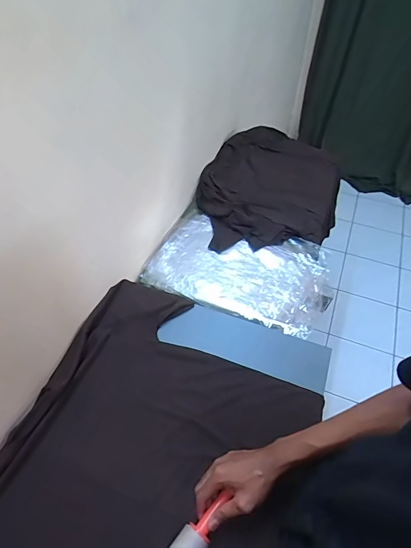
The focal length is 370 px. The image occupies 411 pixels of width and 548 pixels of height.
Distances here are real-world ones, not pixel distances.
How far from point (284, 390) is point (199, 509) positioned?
254 mm

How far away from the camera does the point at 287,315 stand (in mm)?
869

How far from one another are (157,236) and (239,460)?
656mm

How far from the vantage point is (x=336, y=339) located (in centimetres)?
174.5

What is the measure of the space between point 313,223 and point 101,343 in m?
0.70

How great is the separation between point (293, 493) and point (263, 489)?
4.9cm

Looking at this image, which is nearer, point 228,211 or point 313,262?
point 313,262

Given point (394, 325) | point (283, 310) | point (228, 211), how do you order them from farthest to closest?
point (394, 325), point (228, 211), point (283, 310)

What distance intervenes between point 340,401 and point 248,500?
3.843ft

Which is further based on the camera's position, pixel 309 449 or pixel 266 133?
pixel 266 133

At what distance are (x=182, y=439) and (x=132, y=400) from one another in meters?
0.12

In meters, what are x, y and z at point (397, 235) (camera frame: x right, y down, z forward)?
(1.246, -0.247, 2.419)

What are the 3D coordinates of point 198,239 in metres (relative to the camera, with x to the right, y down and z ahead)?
(-0.020, -0.096, 1.027)

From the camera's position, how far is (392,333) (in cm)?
181.2

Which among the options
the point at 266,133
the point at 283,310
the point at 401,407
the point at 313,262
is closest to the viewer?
the point at 401,407

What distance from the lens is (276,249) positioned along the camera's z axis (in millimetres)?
1014

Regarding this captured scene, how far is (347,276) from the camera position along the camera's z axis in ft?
6.92

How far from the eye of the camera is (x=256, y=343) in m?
0.80

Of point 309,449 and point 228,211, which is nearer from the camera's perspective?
point 309,449

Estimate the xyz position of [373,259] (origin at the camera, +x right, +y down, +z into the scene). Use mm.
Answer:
(1009, -89, 2243)

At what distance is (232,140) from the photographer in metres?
1.30

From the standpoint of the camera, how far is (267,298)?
2.965 feet

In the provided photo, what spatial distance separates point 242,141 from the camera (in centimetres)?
130.7
